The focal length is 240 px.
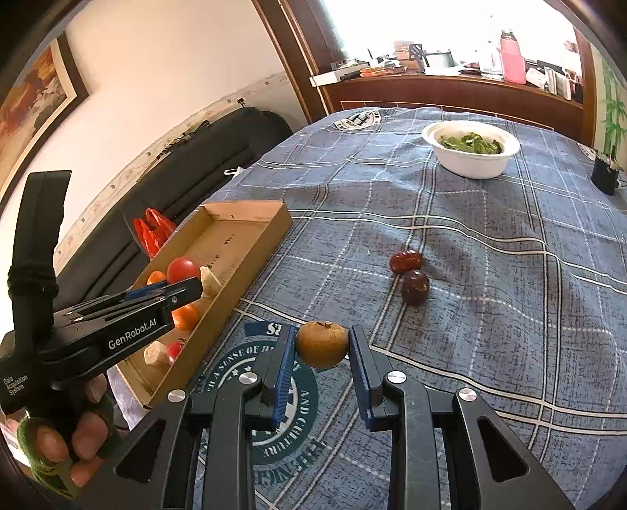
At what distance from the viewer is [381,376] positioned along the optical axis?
80mm

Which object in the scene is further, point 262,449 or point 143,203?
point 143,203

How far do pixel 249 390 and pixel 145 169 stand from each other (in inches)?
60.45

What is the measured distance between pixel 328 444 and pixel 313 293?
144 millimetres

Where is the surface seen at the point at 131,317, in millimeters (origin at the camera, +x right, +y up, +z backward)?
(-89, -23, -86)

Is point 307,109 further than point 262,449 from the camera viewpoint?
Yes

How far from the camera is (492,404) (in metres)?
0.117

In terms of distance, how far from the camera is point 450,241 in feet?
0.683

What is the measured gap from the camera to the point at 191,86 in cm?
99.4

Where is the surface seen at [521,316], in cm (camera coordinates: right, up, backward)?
(16.5, -3.8, -14.3)

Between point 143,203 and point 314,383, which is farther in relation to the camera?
point 143,203

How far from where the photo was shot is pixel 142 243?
93.6 cm

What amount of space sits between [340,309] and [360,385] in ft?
0.449

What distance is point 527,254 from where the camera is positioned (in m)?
0.171

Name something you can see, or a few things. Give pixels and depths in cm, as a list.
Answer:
- brown fruit (321,343): 10.9 cm

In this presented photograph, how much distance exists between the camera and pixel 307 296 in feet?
0.789

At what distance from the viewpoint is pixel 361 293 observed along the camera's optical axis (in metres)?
0.221

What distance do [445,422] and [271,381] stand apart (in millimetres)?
63
